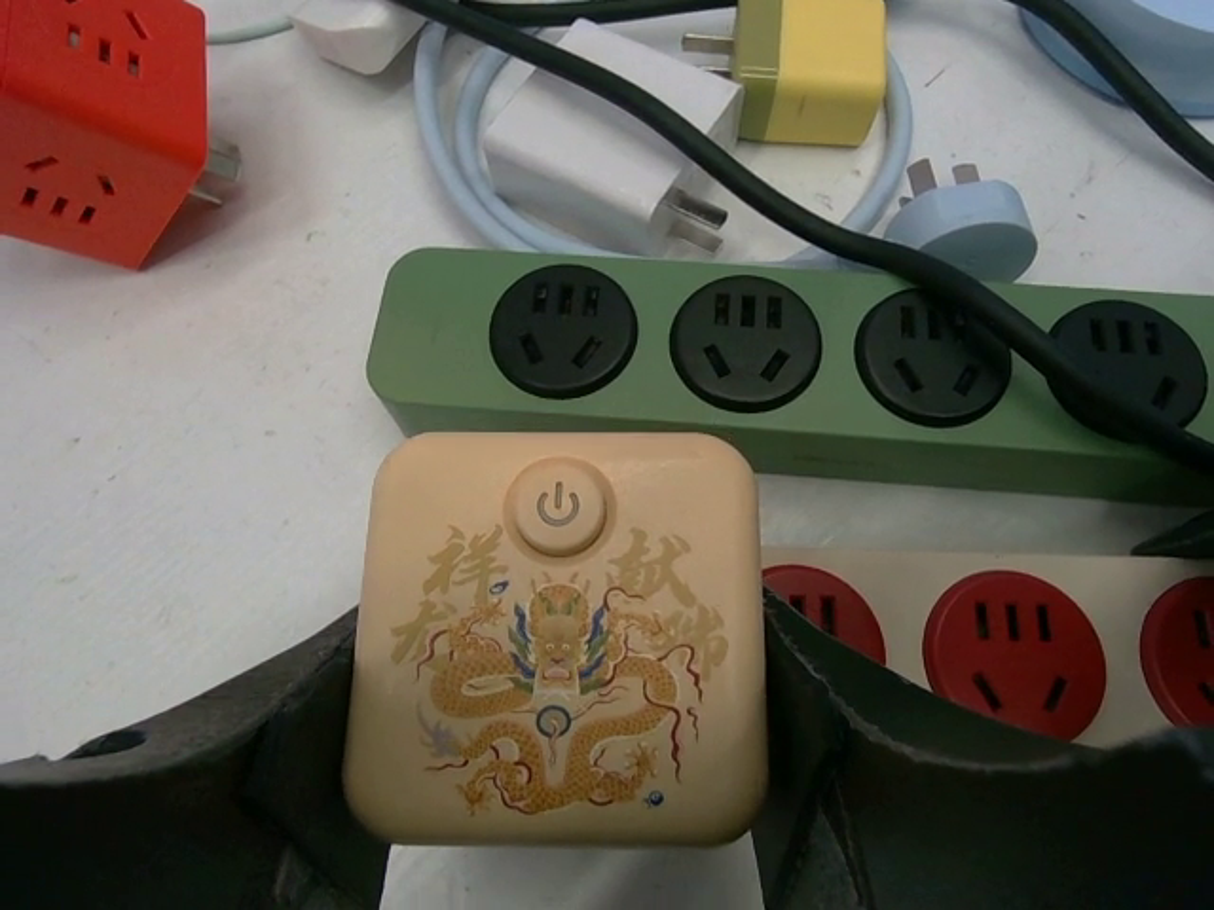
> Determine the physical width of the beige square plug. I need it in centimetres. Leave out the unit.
5.4
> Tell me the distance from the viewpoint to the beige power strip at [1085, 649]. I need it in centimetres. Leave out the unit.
15.0
